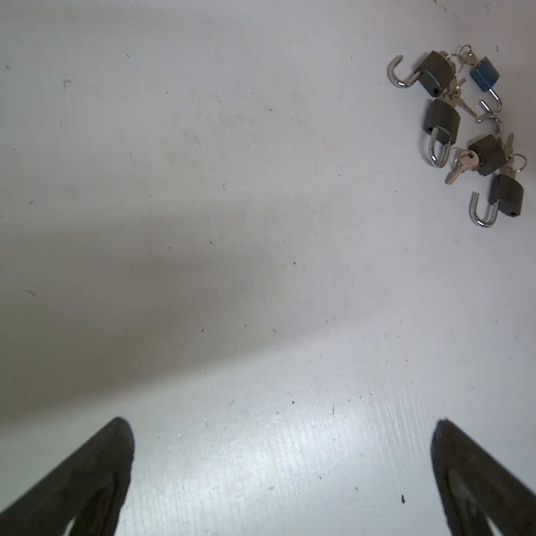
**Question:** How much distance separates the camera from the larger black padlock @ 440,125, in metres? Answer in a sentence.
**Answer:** From the lens, the larger black padlock @ 440,125 is about 0.27 metres away.

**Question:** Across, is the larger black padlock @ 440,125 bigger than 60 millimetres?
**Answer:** No

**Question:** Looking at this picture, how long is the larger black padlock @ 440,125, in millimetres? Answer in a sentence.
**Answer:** The estimate for the length of the larger black padlock @ 440,125 is 59 millimetres.

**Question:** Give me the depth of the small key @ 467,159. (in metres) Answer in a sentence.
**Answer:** The small key @ 467,159 has a depth from the camera of 0.28 metres.

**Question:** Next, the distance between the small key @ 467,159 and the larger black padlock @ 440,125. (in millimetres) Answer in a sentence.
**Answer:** The real-world distance between the small key @ 467,159 and the larger black padlock @ 440,125 is approximately 40 millimetres.

